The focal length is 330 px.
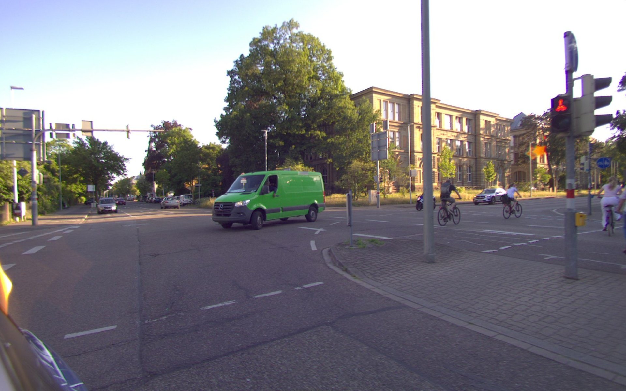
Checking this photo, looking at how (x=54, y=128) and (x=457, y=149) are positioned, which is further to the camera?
(x=457, y=149)

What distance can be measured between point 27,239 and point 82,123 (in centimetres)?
1054

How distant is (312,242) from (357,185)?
100 feet

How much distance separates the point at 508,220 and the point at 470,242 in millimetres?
8182

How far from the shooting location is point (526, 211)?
20.9m

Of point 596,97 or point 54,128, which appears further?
point 54,128

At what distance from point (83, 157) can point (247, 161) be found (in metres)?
30.5

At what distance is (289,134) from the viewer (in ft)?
154

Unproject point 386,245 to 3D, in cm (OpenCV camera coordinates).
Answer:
(189, 121, 787)

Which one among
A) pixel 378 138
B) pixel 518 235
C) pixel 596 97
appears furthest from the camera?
pixel 378 138

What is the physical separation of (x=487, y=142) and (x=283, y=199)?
6322 centimetres

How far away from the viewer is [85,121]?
20018 millimetres

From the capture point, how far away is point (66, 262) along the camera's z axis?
7.44 meters

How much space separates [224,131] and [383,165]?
891 inches

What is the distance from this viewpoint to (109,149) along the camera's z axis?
60.4 metres

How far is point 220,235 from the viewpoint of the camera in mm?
11401

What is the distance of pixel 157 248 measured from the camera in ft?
29.8

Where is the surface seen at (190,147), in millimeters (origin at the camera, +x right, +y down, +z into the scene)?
(-18069, -6963, 49939)

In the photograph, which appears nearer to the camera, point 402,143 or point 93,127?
point 93,127

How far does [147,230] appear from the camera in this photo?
45.2 feet

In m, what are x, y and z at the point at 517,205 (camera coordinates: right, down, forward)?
(10.84, 0.55, 16.85)

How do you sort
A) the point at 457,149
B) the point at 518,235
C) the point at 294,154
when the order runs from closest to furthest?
the point at 518,235
the point at 294,154
the point at 457,149

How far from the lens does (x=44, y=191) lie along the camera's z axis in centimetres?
2956
